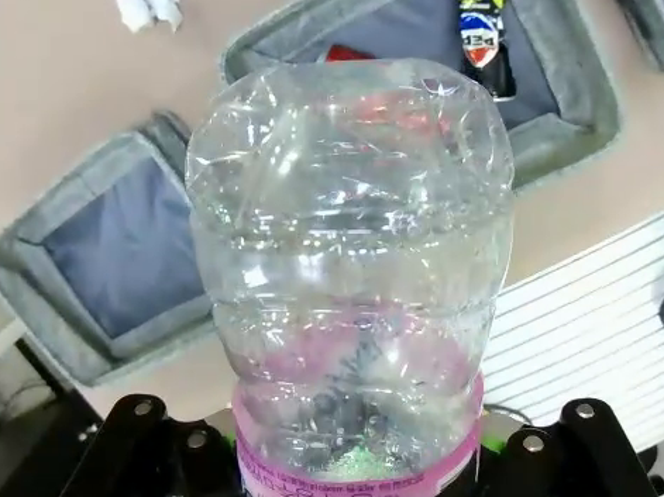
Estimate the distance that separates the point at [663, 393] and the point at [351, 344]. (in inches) 34.0 inches
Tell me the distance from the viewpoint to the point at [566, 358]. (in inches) 27.8 inches
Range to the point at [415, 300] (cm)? 8.4 centimetres
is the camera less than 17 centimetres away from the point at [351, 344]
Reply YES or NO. YES
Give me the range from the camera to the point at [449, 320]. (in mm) 87 millimetres
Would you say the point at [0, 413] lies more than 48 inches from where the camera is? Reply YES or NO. YES
